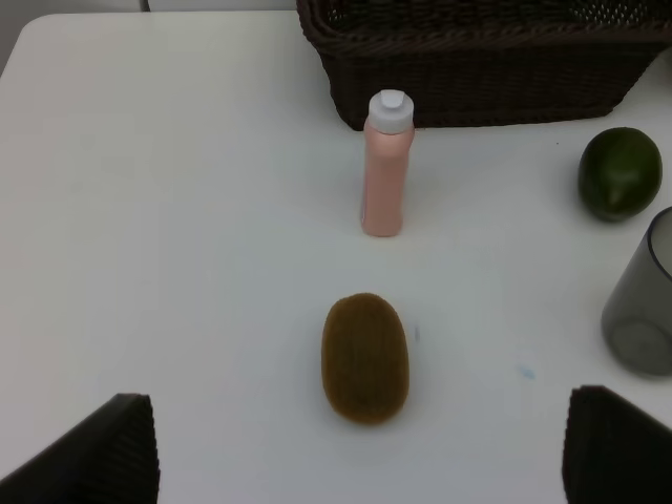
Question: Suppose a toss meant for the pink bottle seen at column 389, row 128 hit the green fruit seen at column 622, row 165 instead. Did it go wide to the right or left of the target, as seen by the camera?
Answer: right

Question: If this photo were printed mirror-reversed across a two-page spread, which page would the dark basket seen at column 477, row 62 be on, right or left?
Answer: left

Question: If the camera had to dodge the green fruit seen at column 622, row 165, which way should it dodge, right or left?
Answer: left

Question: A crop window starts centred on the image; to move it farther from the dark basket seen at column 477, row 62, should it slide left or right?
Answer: left

